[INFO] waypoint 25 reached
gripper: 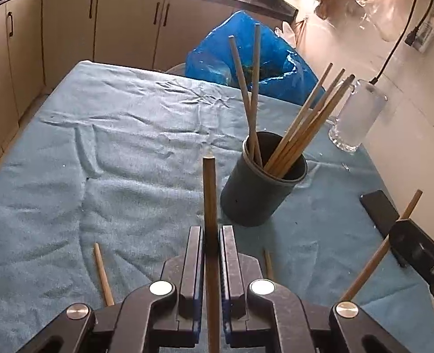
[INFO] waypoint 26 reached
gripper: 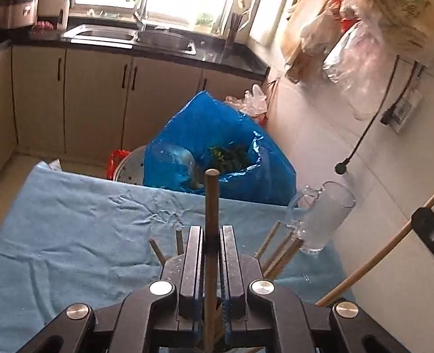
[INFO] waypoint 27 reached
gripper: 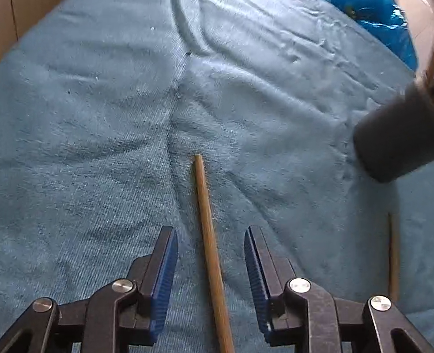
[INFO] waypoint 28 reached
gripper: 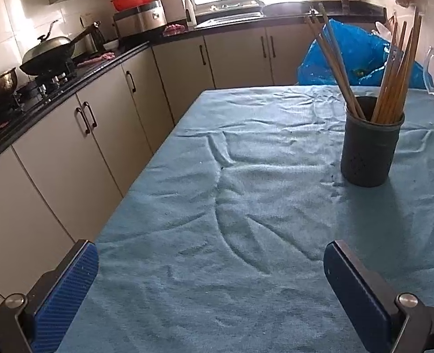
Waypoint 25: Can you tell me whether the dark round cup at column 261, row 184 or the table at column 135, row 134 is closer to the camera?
dark round cup
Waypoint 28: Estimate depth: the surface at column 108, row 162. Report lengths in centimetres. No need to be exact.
124
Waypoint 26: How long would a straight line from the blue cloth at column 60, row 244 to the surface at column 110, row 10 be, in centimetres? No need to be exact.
179
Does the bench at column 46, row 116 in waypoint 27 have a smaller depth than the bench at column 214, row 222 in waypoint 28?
yes
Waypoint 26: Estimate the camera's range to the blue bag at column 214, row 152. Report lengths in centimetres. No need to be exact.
88
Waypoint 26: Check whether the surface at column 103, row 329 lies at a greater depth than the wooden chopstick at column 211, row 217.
no
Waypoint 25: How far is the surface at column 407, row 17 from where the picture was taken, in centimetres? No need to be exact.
52
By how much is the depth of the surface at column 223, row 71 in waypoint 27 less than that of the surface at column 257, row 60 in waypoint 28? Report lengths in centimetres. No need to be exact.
125
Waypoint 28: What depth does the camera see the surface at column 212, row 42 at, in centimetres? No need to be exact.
146
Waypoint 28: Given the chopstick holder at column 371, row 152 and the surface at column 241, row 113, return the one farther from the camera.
surface at column 241, row 113
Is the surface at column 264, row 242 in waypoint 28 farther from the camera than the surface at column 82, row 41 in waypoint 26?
no
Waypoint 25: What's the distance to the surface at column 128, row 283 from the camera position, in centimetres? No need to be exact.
26
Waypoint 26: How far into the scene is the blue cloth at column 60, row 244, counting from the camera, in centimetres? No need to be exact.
40
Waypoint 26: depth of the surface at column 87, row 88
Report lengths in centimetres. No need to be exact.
128
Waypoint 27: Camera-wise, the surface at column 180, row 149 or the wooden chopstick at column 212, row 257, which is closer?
wooden chopstick at column 212, row 257
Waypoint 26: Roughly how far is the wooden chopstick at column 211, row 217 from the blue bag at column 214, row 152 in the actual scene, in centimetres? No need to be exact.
77
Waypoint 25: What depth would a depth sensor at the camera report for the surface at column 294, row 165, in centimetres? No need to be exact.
33
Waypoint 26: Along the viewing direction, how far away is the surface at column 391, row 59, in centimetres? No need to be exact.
54
